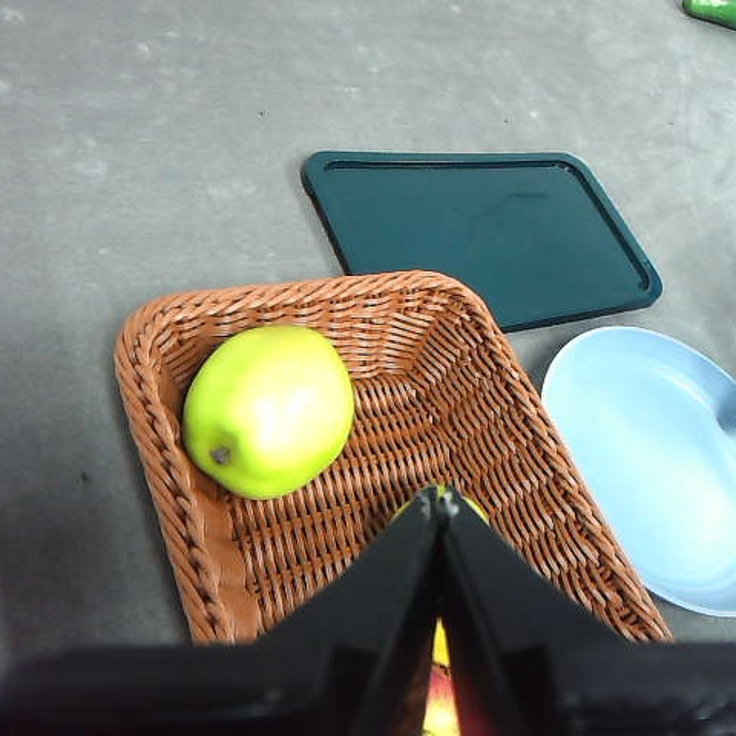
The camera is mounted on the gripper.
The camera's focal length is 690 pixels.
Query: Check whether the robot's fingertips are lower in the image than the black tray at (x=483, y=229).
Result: Yes.
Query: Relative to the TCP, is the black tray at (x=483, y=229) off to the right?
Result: Yes
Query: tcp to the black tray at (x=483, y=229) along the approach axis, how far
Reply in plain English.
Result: It's 16.5 inches.
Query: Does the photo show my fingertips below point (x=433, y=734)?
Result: No.
